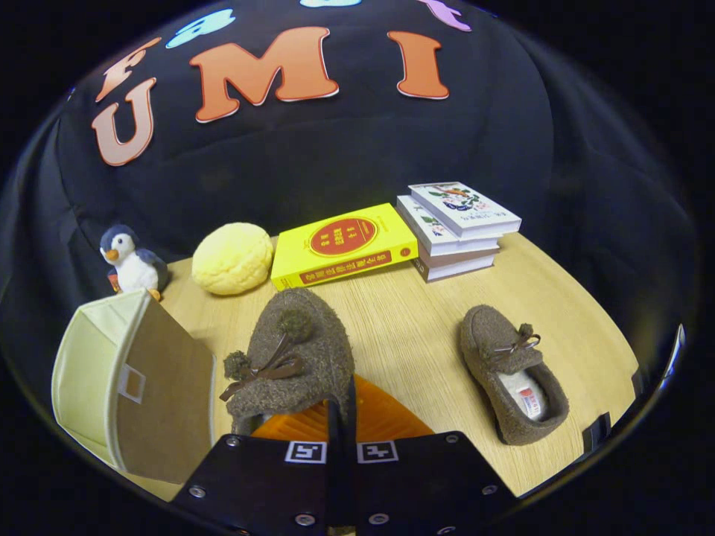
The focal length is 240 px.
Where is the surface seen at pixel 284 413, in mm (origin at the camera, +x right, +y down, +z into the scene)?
(-33, 77, 90)

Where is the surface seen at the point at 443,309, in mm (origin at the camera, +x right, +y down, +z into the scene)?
(139, 75, 371)

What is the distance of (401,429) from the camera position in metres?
0.077

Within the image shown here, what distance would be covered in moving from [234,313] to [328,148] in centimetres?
50.4

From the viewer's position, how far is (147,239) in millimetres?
593

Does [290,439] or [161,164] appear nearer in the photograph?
[290,439]

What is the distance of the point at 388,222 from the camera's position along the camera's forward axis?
484mm

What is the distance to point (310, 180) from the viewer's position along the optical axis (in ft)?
1.993

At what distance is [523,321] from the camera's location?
325mm

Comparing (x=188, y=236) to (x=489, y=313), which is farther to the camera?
(x=188, y=236)

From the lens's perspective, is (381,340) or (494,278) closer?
(381,340)

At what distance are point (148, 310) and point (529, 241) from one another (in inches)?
29.63

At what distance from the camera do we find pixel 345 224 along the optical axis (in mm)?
507

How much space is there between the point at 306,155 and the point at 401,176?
0.272 metres

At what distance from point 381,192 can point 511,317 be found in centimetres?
50.6

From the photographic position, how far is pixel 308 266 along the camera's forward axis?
414 mm

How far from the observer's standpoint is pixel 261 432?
7.3 cm
